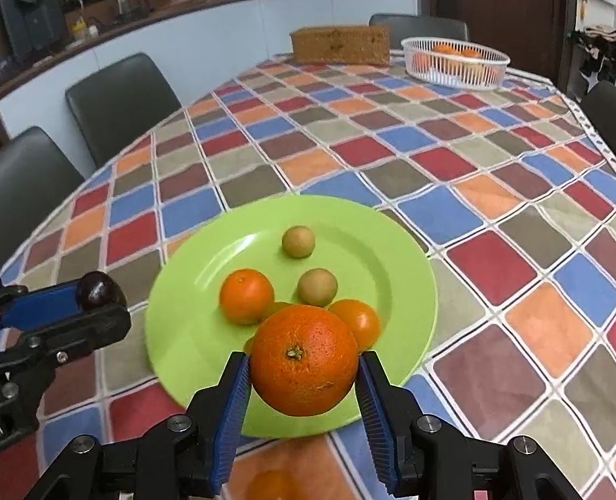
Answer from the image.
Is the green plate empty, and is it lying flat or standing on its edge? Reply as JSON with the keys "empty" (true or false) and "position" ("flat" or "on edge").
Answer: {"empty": false, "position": "flat"}
How far away does the point at (110,128) sit from the point where this was shot?
Answer: Somewhere near 86 cm.
Report the depth value at the point at (437,453).
Answer: About 6 cm from the camera.
From the viewpoint of this shot, is the oval table at (543,244) under 40 cm away? (Y/N)
Answer: Y
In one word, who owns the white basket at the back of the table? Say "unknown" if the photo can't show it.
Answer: Unknown
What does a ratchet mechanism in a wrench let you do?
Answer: Turn a fastener without repositioning the wrench
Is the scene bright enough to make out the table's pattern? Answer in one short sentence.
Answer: Yes, the scene is well lit and the pattern is easy to see.
